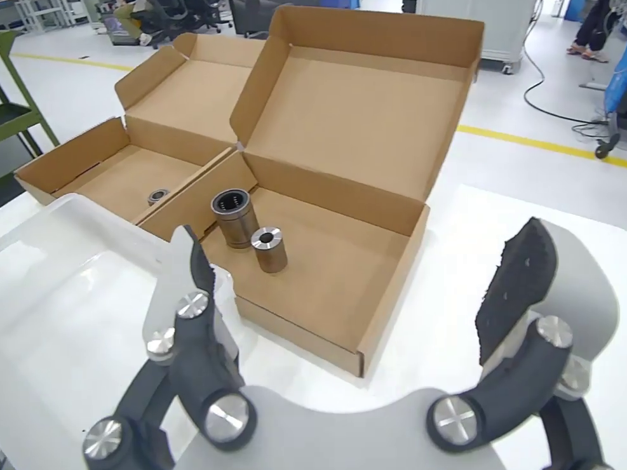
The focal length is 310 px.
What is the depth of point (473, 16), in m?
2.526
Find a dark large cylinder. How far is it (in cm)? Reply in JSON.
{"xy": [233, 218], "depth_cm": 39.2}
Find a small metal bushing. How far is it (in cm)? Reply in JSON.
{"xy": [269, 248], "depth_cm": 37.3}
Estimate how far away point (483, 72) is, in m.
2.760
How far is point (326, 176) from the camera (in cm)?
44.4
